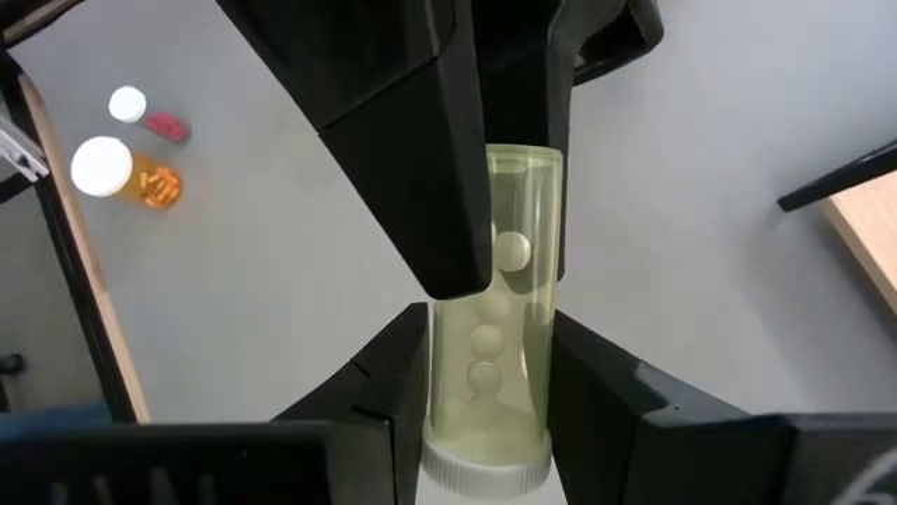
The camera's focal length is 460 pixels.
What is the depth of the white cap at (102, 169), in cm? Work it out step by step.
Actual span ≈ 4.6 cm
Edge pixels: (102, 136), (102, 197)
Apparent span = 197 - 136 = 61 px
Depth = focal length × actual span / apparent span = 460 × 4.6 / 61 = 34.7 cm
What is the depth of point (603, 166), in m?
0.344
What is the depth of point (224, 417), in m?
0.365
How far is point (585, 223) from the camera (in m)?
0.340
